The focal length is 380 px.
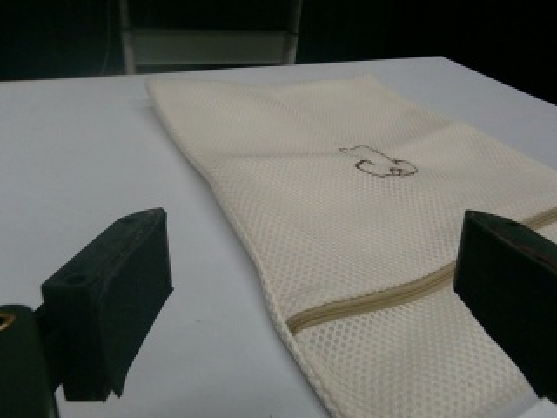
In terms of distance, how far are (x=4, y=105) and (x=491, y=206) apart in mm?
427

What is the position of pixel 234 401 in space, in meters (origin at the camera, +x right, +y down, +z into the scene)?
(-0.019, 0.083, 0.163)

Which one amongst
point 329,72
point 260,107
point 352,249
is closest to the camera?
point 352,249

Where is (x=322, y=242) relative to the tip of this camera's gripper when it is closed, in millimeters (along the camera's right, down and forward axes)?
(19, 14, 126)

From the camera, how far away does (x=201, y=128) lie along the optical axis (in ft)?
1.12

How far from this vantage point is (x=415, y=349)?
19.1 cm

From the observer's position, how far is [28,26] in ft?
4.41

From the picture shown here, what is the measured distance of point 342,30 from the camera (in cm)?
174.7

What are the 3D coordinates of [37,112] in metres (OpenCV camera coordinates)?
(-0.218, -0.087, 0.338)

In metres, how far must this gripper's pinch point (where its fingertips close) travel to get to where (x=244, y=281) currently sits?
0.11

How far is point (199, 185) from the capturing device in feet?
0.93

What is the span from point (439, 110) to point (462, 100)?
2.67 inches

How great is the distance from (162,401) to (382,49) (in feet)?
5.37

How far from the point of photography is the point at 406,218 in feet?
0.89

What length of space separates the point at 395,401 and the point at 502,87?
561 millimetres

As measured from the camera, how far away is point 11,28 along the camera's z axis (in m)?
1.33

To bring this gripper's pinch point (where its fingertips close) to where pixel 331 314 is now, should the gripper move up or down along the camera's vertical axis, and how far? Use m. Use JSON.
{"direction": "down", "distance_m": 0.048}

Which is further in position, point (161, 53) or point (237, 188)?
point (161, 53)

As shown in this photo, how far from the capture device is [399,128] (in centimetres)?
39.7

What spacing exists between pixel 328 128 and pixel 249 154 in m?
0.10

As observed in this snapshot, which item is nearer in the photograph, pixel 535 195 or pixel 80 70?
pixel 535 195

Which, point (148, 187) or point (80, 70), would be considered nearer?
point (148, 187)

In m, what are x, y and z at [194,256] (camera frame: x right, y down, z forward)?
(-0.050, 0.029, 0.226)

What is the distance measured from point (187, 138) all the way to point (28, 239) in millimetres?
148

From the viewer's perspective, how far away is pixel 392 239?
25.2 centimetres

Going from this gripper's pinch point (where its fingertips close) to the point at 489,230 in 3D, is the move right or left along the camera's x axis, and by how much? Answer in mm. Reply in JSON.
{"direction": "right", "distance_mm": 39}

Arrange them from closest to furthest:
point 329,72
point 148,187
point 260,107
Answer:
point 148,187 < point 260,107 < point 329,72
